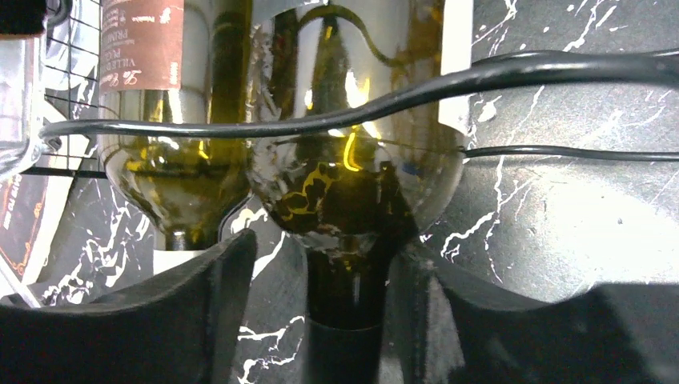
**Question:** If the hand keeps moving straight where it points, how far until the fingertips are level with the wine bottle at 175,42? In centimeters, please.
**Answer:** 4.6

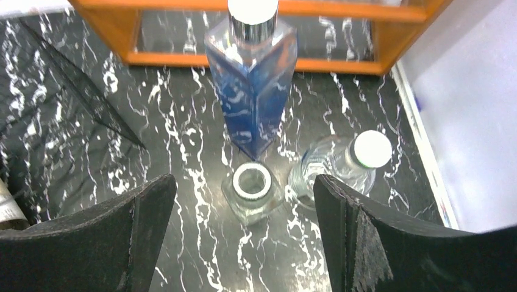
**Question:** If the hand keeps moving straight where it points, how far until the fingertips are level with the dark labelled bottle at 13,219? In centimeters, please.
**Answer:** 8.5

